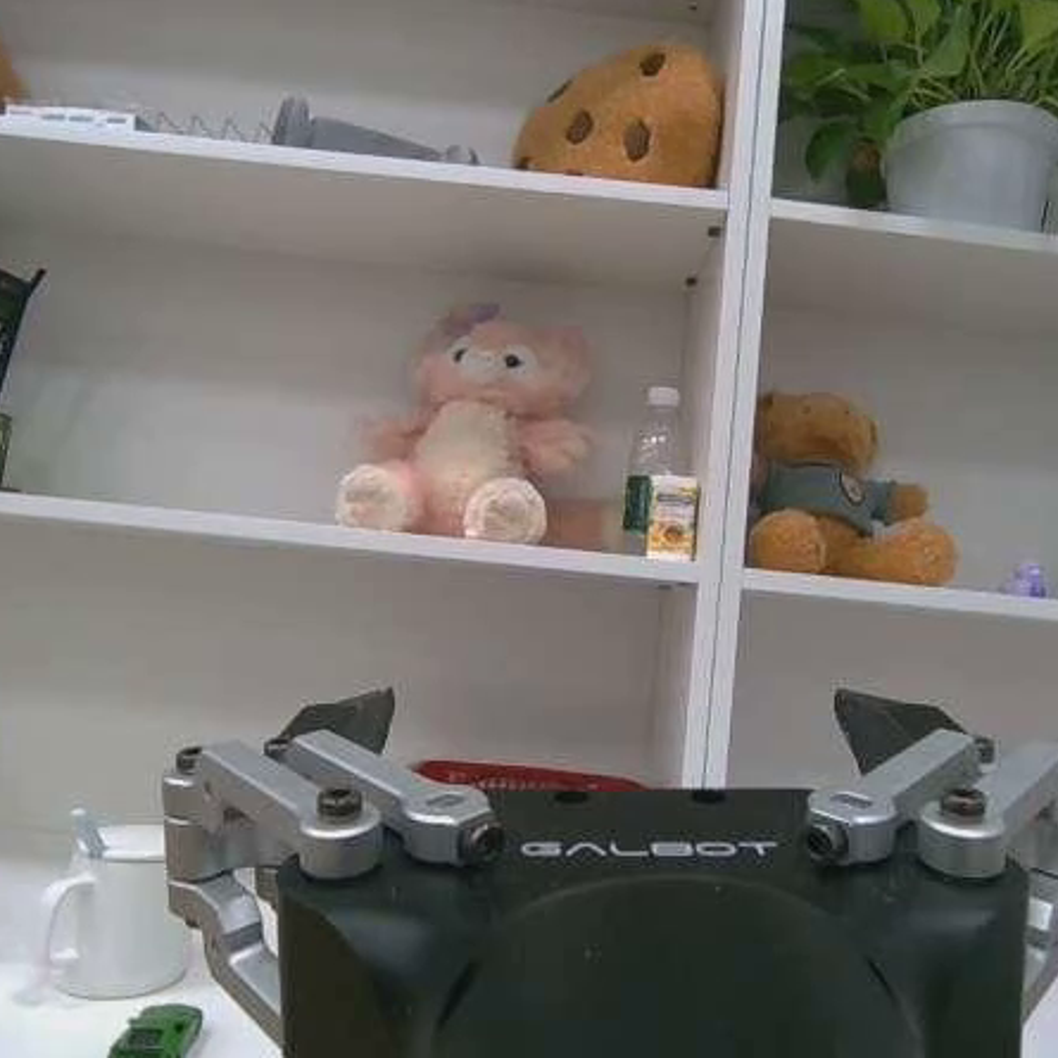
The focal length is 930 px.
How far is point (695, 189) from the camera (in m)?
0.939
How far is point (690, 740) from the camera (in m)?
0.805
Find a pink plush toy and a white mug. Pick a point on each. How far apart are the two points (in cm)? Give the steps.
Pink plush toy: pixel (452, 469), depth ~ 91.6 cm
White mug: pixel (131, 949), depth ~ 62.9 cm
Offset across the image ~ 38.3 cm
Depth offset = 91.6 - 62.9 = 28.7 cm
Total distance = sqrt(offset across the image**2 + depth offset**2) = sqrt(38.3**2 + 28.7**2) = 47.9 cm
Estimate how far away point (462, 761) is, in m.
1.016
